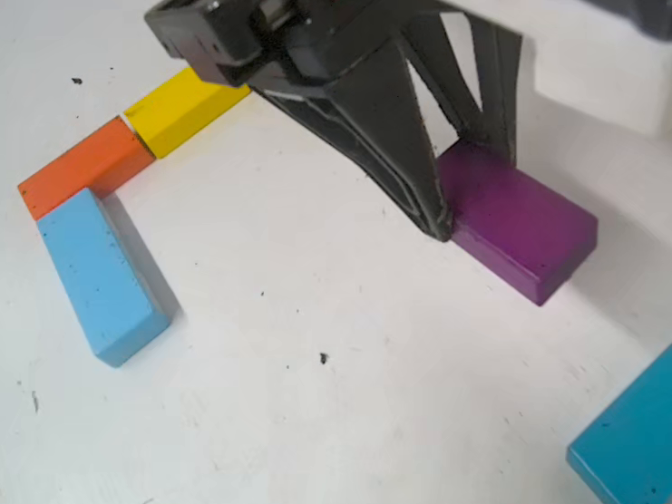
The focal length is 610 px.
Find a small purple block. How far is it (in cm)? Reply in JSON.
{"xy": [525, 230], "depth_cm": 20.1}
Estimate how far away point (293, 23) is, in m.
0.14
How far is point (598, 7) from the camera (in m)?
0.09
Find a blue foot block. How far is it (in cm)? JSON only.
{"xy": [652, 438], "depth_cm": 19.6}
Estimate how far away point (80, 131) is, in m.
0.35
